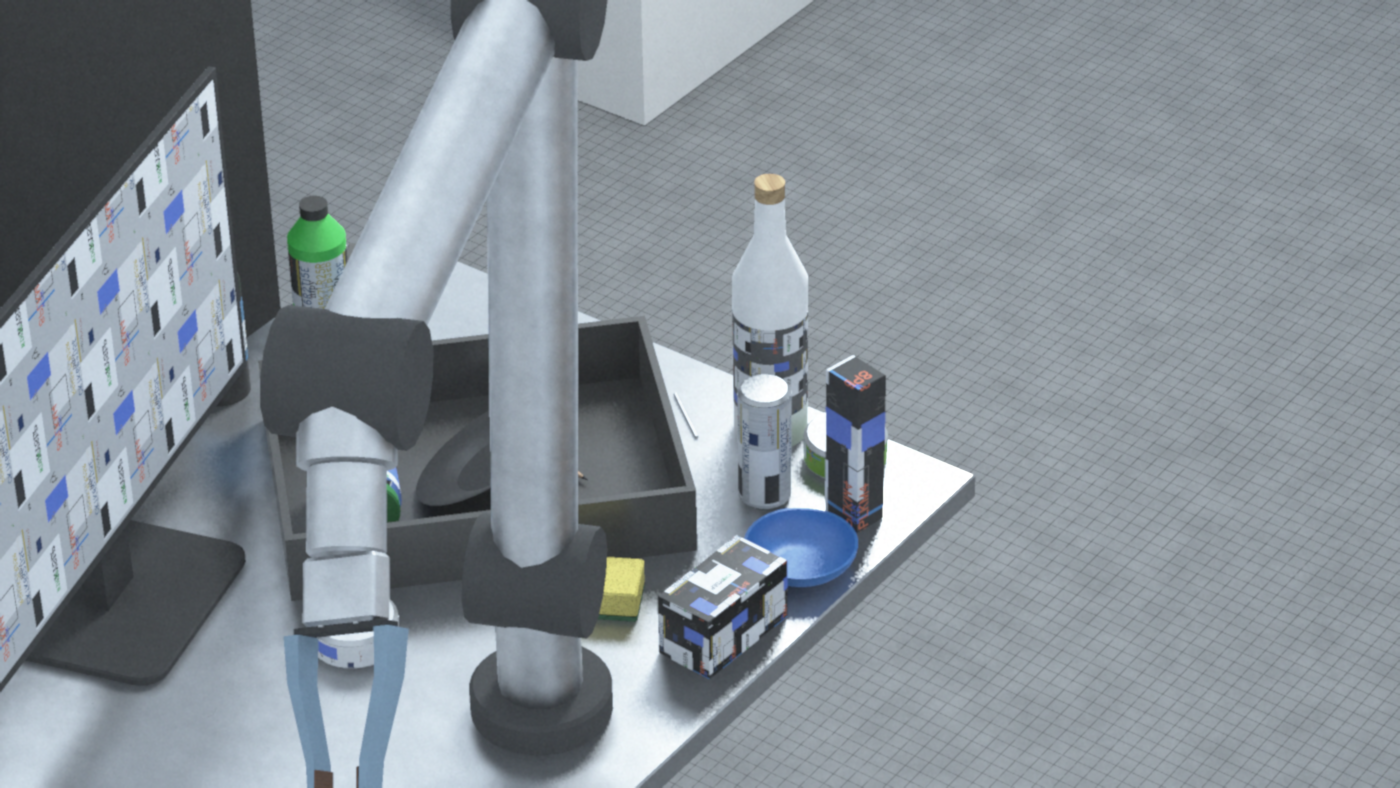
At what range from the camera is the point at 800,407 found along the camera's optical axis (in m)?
3.861

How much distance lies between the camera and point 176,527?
378.8cm

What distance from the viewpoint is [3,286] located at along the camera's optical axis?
3990 mm

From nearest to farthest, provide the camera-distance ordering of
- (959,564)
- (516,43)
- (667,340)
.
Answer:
(516,43) → (959,564) → (667,340)

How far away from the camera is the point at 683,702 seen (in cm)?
356.4

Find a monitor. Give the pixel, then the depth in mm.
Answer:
(119, 411), 3583 mm

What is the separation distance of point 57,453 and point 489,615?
16.64 inches

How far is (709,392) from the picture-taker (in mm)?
3957

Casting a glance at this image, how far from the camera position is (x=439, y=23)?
5769 mm

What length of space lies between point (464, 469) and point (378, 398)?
91.8cm

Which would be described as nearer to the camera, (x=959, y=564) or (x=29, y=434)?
(x=29, y=434)

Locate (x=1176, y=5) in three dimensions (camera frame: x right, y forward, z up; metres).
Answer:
(0.723, 5.781, 0.589)

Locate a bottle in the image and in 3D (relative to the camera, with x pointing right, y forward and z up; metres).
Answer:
(315, 254), at (-0.405, 4.011, 0.147)

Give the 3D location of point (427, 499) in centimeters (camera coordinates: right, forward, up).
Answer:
(-27.1, 378.7, -10.5)

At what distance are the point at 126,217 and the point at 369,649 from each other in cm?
46.5

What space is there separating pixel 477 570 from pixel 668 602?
0.232 meters

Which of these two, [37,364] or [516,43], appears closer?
[516,43]

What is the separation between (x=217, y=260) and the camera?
3736 mm

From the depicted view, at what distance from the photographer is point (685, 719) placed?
354.5cm
